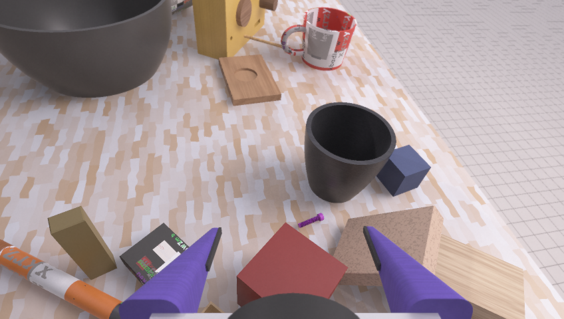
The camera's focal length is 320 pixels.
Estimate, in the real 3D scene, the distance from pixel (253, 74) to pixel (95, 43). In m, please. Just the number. 0.21
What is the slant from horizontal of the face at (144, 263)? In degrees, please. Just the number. 0
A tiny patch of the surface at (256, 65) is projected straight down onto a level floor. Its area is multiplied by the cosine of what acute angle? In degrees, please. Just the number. 0
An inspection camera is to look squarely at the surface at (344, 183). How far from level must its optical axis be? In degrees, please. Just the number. 9
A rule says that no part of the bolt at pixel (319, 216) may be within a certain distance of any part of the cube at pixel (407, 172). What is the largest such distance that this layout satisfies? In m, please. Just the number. 0.09
